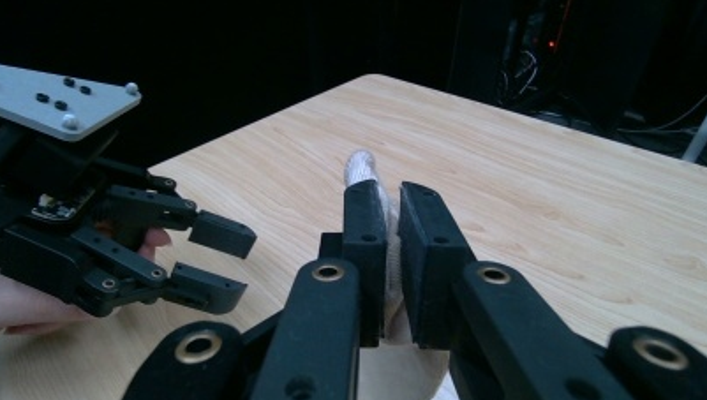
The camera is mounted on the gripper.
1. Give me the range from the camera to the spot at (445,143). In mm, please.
457 mm
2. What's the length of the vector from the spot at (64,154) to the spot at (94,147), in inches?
0.6 in
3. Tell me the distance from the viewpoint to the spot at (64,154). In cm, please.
17.8 cm
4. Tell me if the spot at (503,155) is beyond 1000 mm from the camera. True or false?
false
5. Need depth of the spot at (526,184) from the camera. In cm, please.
38.6 cm
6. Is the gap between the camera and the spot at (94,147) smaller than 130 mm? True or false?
false
